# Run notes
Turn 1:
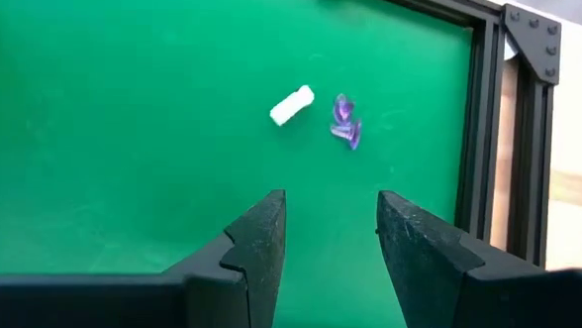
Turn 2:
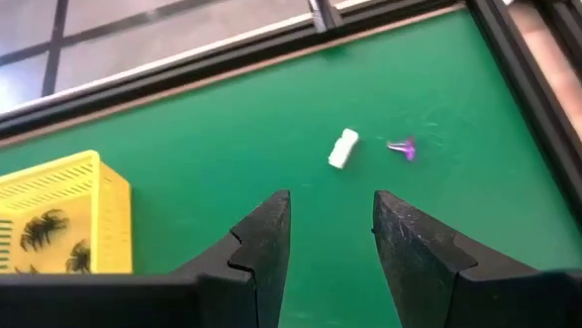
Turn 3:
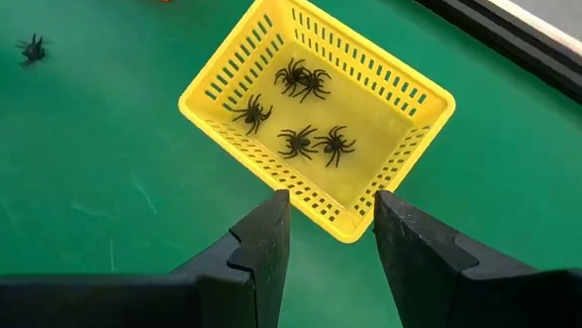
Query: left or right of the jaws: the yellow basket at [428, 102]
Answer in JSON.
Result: {"answer": "right"}
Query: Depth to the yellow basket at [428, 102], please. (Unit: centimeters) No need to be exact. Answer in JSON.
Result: {"answer_cm": 22}
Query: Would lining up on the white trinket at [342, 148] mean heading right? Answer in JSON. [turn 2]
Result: {"answer": true}
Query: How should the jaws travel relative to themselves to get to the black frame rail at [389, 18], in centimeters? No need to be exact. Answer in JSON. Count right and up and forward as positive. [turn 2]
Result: {"right_cm": 6, "up_cm": 7, "forward_cm": 23}
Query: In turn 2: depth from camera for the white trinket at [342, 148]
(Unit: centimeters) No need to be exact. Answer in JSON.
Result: {"answer_cm": 27}
